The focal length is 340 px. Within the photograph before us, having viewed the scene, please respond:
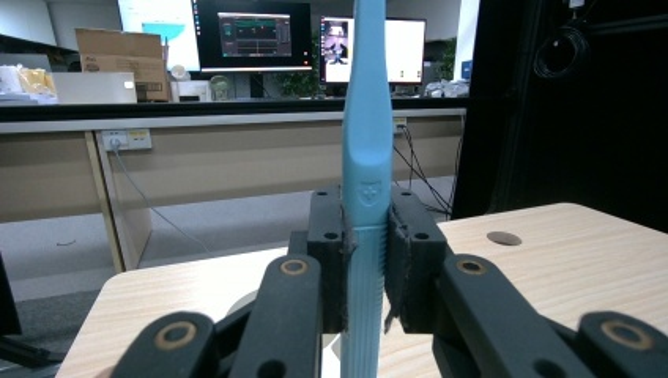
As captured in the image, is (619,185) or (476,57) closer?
(619,185)

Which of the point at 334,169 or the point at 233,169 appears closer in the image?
the point at 233,169

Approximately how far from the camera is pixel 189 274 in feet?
1.421

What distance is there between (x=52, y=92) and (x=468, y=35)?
229.2 centimetres

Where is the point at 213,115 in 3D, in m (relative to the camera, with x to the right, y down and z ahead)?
(-0.366, -0.223, 1.034)

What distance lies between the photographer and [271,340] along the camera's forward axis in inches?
2.05

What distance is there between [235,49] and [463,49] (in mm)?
1456

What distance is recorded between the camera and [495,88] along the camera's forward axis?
132.0cm

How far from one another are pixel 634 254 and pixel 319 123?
1.288 m

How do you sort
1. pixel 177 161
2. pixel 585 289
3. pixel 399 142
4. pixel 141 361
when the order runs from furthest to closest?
1. pixel 399 142
2. pixel 177 161
3. pixel 585 289
4. pixel 141 361

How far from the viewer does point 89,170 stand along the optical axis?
55.66 inches

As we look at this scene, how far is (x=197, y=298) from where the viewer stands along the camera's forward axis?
38.6cm

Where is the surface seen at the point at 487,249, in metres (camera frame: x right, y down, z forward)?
(0.220, 0.087, 0.489)

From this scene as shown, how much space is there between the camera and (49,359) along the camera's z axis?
3.529 feet

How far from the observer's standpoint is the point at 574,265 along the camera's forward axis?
445 mm

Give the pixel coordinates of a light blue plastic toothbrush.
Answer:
(364, 158)

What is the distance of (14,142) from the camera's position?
131.5 centimetres

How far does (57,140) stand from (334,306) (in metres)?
1.698
